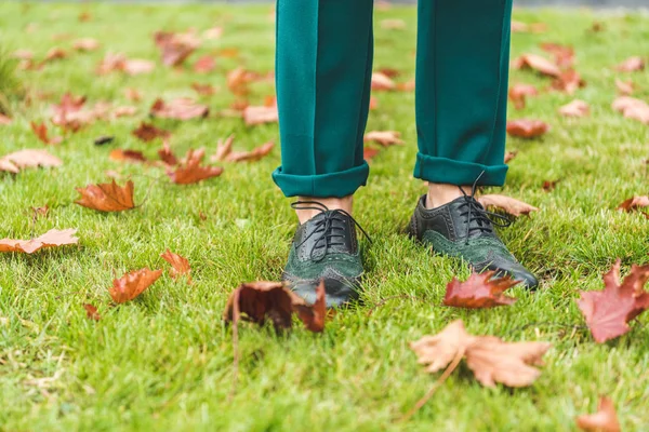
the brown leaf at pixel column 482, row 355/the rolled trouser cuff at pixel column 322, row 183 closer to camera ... The brown leaf
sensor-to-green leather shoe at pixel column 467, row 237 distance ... 1.67m
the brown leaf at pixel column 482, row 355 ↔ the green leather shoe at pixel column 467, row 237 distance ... 0.39m
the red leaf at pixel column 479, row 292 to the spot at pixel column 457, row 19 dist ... 0.48m
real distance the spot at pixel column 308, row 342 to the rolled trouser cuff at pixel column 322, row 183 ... 0.32m
